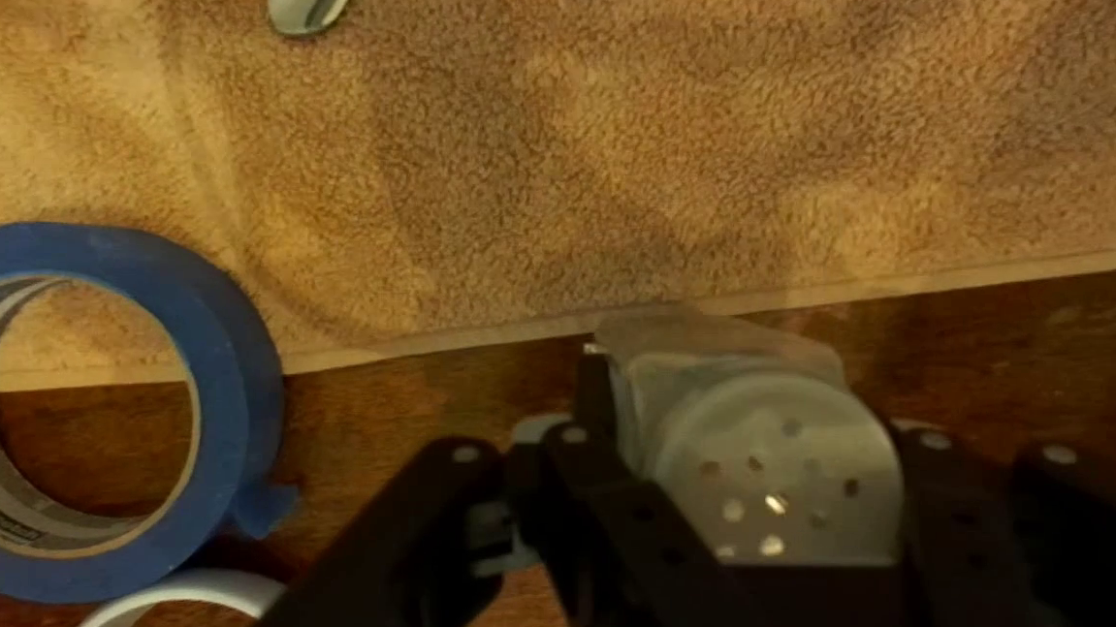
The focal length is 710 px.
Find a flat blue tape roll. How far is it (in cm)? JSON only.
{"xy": [239, 380], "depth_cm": 19.6}
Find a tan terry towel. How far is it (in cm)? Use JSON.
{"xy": [525, 169], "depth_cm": 21.7}
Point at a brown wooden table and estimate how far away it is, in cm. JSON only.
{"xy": [1059, 336], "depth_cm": 22.3}
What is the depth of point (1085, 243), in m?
0.219
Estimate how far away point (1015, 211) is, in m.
0.218
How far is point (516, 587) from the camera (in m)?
0.225
